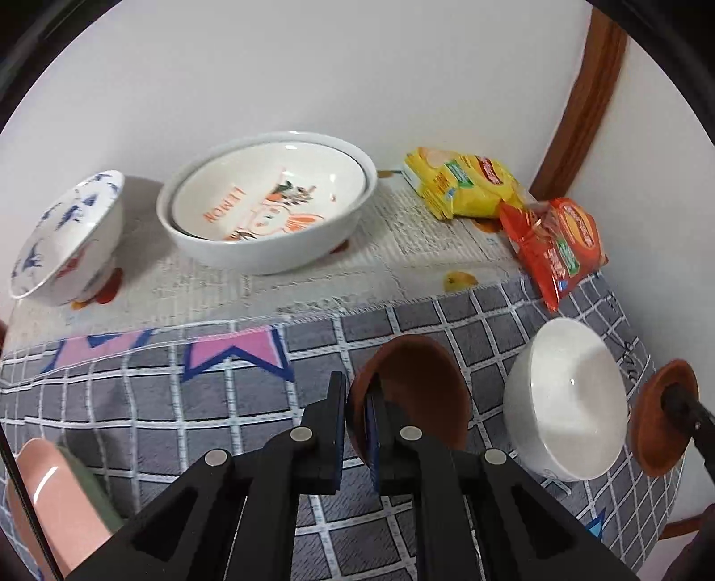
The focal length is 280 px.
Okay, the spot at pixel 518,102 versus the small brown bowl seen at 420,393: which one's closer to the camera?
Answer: the small brown bowl seen at 420,393
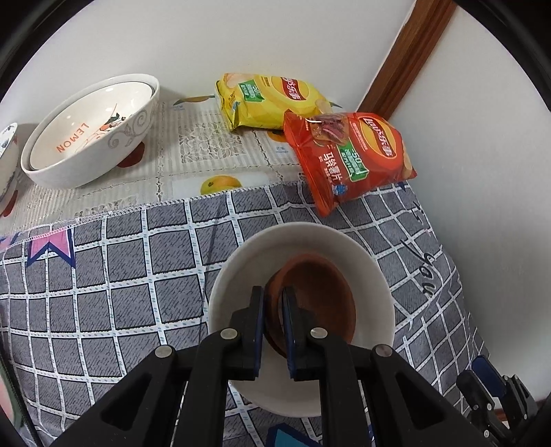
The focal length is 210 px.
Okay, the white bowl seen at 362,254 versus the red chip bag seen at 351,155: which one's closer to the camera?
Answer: the white bowl
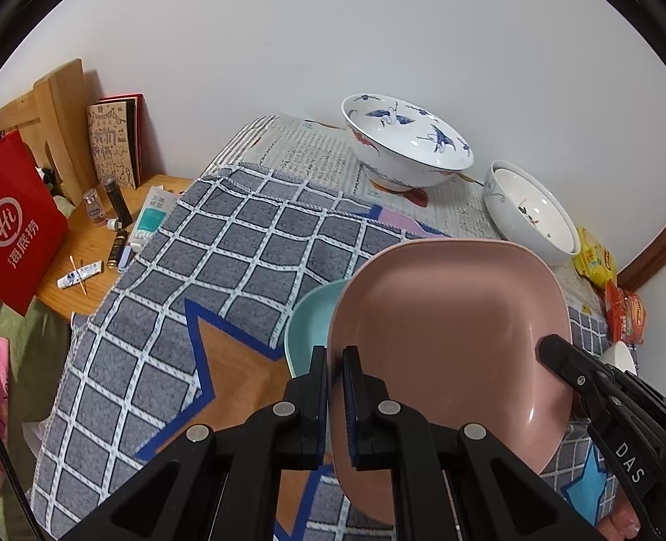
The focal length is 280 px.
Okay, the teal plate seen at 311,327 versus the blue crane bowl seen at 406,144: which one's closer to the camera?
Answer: the teal plate
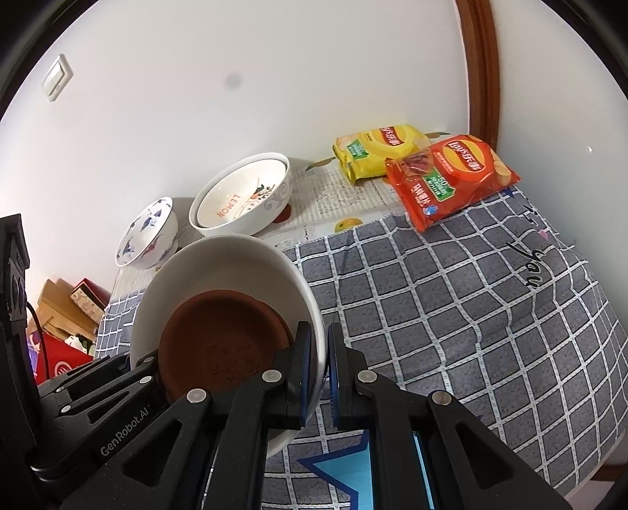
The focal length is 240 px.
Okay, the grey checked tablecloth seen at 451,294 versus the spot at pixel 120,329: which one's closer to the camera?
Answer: the grey checked tablecloth seen at 451,294
